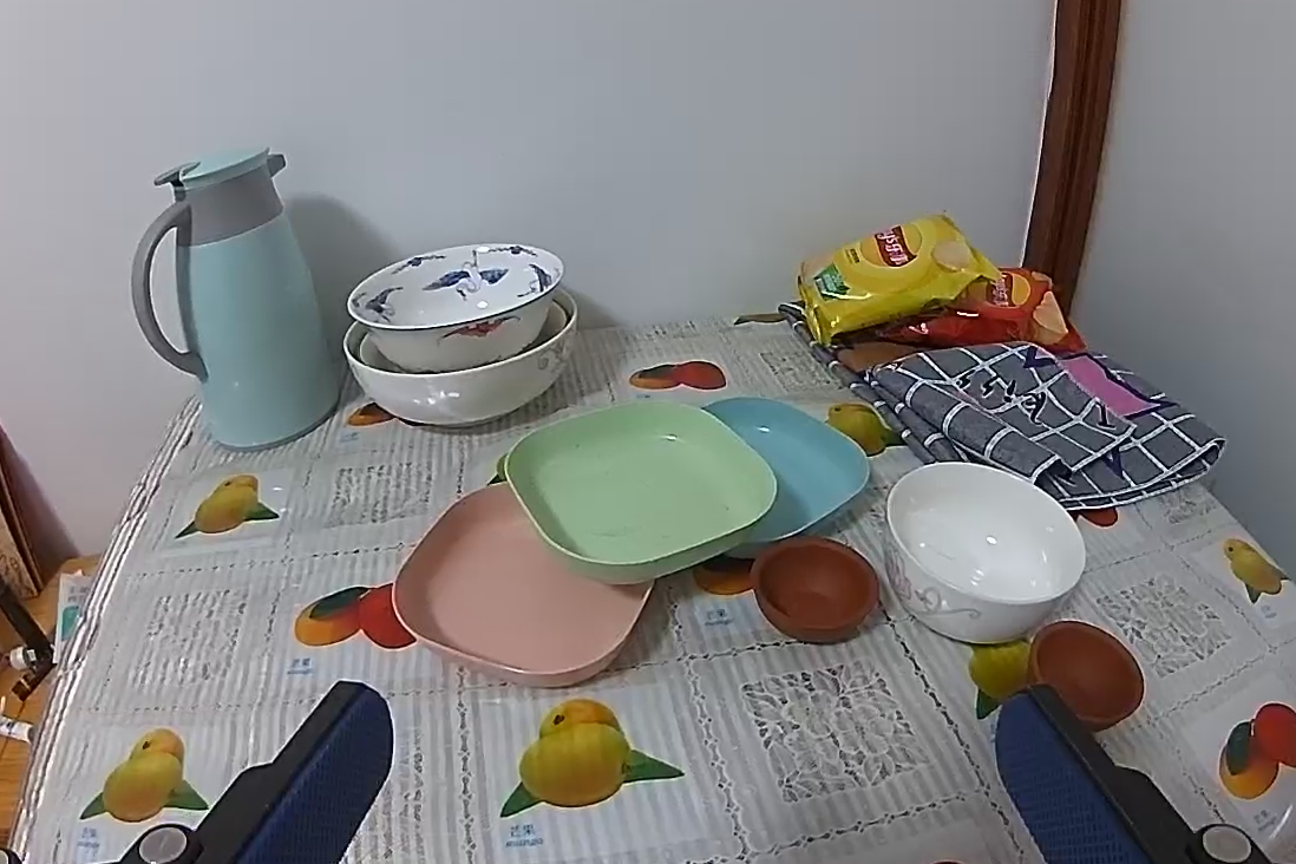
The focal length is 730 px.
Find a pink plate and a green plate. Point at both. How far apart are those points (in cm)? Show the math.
Pink plate: at (480, 591), depth ≈ 41.1 cm
Green plate: at (632, 490), depth ≈ 44.4 cm
Difference in the image plane ≈ 10.5 cm
Depth difference = 44.4 − 41.1 = 3.3 cm
Distance = √(difference in the image plane² + depth difference²) = √(10.5² + 3.3²) = 11.0 cm
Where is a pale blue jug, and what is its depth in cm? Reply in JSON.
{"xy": [257, 352], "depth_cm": 49.4}
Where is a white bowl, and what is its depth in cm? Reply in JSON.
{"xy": [986, 555], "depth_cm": 43.0}
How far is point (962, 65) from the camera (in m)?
0.654
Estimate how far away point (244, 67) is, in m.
0.472
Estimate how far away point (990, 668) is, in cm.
37.8
